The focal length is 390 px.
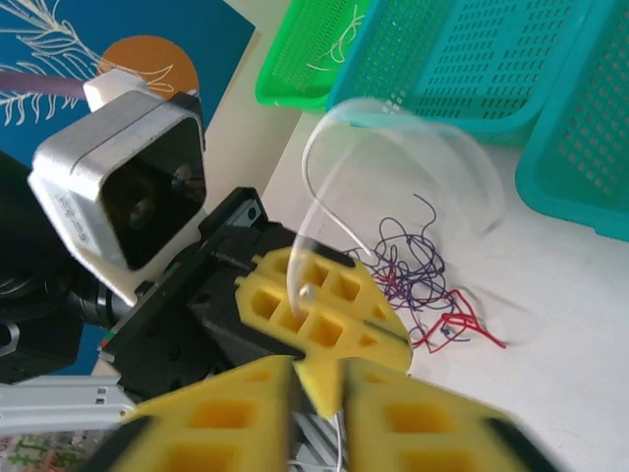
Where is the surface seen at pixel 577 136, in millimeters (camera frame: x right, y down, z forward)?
(192, -72, 278)

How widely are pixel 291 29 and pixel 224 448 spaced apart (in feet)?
2.375

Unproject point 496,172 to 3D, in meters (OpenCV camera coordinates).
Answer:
(0.191, -0.066, 0.398)

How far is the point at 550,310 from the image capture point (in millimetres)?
322

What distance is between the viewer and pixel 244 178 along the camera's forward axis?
751 mm

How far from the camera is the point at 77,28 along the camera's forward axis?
54.0 centimetres

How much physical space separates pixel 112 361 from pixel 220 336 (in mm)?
35

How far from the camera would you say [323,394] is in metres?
0.127

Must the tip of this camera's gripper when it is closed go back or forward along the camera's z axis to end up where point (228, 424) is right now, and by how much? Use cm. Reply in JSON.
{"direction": "back", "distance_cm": 2.2}

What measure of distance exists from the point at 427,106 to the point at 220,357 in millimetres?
435

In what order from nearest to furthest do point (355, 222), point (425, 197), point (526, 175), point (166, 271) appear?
point (166, 271)
point (526, 175)
point (425, 197)
point (355, 222)

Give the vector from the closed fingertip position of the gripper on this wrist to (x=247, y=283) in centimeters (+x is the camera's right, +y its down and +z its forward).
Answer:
(-2.5, -1.6, 4.7)

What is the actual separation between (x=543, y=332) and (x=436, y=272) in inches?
4.60

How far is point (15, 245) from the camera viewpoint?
0.520ft

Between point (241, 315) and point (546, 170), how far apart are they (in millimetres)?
246

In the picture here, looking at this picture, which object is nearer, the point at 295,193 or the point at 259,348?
the point at 259,348

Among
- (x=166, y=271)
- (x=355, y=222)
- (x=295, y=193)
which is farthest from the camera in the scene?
(x=295, y=193)

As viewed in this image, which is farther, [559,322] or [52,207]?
[559,322]

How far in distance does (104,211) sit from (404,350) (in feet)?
0.337

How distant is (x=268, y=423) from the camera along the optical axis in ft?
0.201

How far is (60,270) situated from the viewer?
0.179 meters

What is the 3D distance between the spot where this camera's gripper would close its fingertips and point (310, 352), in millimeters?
32

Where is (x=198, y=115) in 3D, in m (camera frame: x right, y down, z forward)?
(-0.038, -0.040, 0.127)

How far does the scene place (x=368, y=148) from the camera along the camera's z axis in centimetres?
55.5

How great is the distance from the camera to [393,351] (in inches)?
5.08

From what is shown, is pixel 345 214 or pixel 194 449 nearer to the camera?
pixel 194 449

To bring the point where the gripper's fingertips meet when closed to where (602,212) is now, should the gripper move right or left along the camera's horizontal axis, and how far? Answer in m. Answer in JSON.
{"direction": "right", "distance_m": 0.171}
